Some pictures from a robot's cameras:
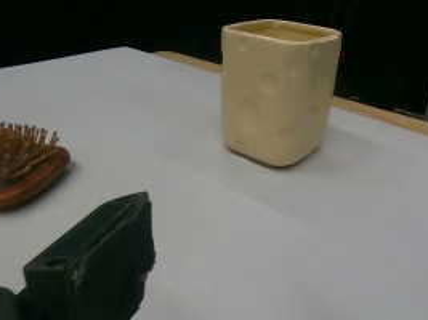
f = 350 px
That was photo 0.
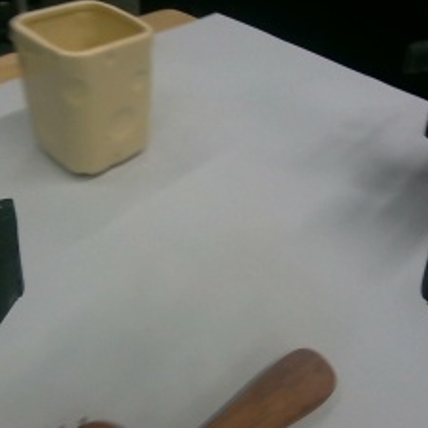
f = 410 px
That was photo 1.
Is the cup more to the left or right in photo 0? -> right
